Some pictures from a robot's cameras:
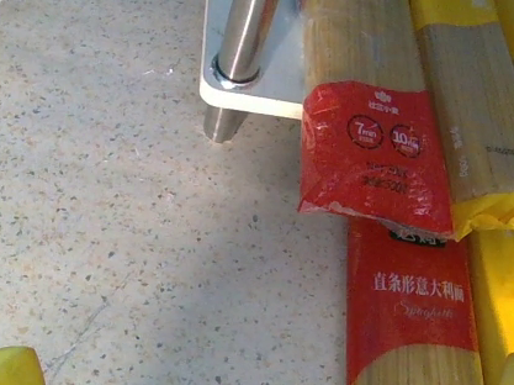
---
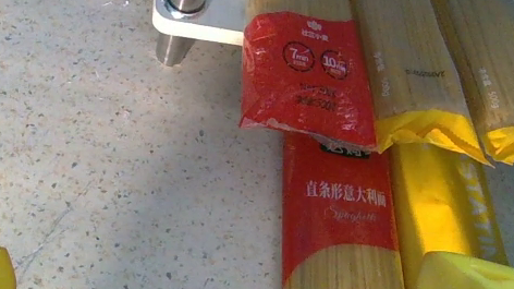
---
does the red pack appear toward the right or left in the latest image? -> right
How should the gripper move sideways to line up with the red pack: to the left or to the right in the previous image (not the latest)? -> right
